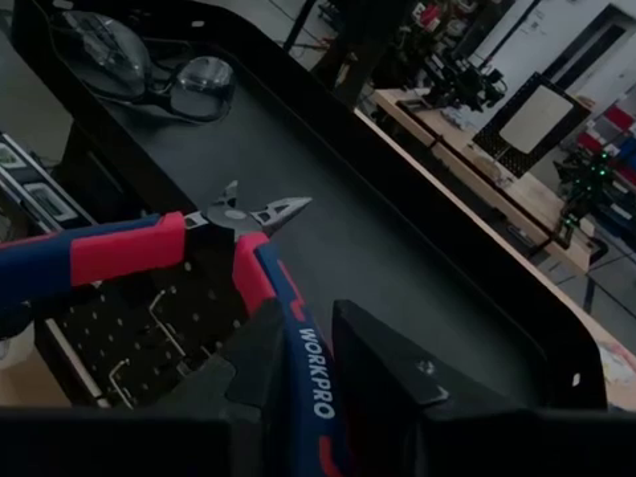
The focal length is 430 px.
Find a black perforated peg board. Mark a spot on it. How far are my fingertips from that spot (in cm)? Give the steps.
Where the fingertips would meet: at (306, 313), depth ≈ 10.9 cm
Black perforated peg board: at (518, 160), depth ≈ 199.7 cm
Ahead = object depth - fingertip depth = 199.7 - 10.9 = 188.8 cm
Right of the fingertips ≈ 117.6 cm
Down from the fingertips ≈ -38.8 cm
Total distance = √(ahead² + right² + down²) = √(188.8² + 117.6² + (-38.8)²) = 225.8 cm
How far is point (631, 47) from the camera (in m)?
3.931
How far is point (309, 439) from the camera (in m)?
0.078
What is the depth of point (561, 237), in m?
1.890
